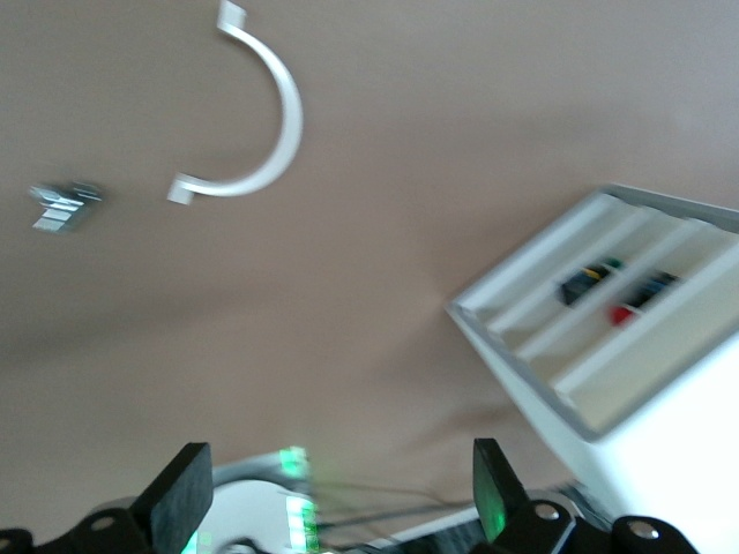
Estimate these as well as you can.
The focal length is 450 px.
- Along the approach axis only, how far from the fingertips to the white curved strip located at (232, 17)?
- 10.9 in
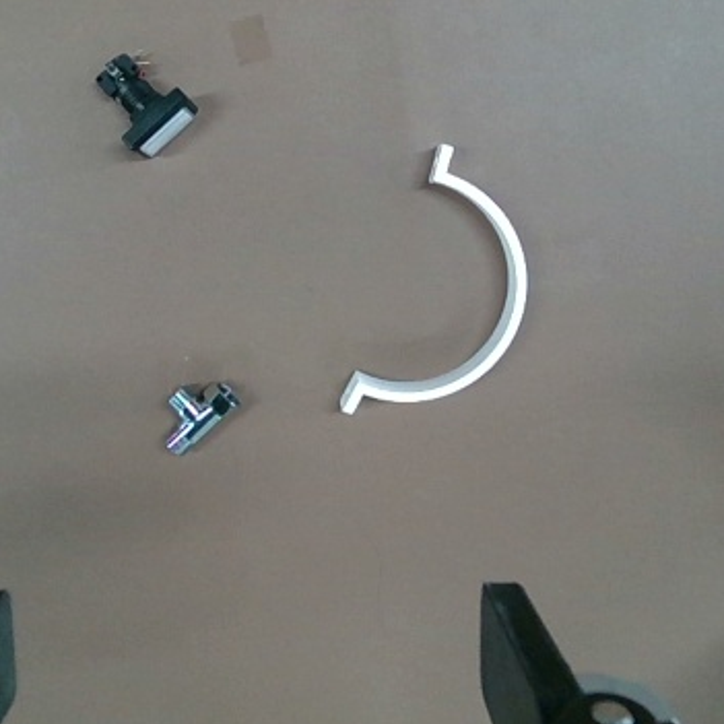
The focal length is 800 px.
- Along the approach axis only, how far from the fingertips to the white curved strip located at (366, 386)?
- 15.4 in
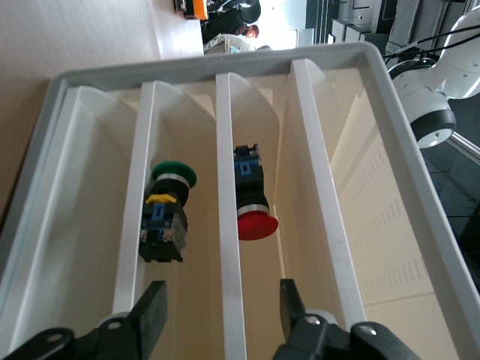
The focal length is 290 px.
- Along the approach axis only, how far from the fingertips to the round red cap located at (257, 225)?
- 2.3 in
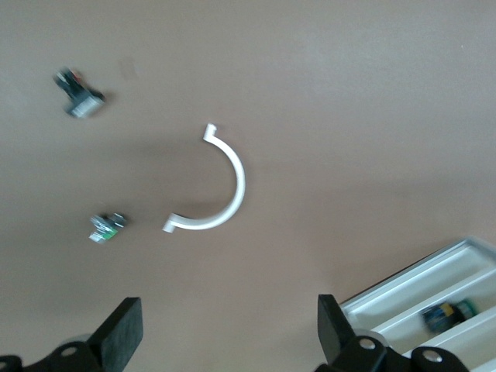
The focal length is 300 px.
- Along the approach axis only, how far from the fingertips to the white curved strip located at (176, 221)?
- 13.5 in
